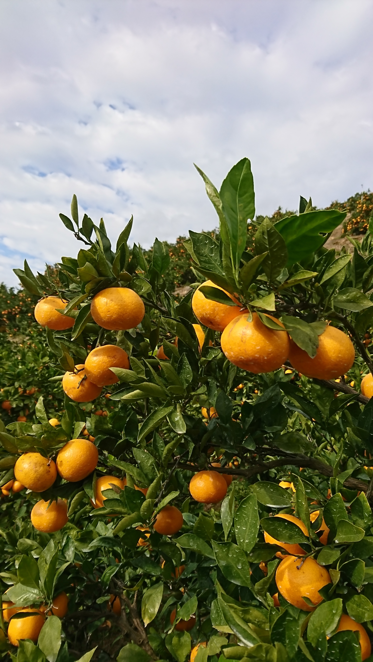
Along the camera's viewing axis, the green leaf at x=237, y=207 is 393 millimeters out.
In this image, the depth of the ripe orange fruit at x=255, y=344 is roughly 393 millimeters.
The estimated width of the ripe orange fruit at x=255, y=344 is 70 millimeters.
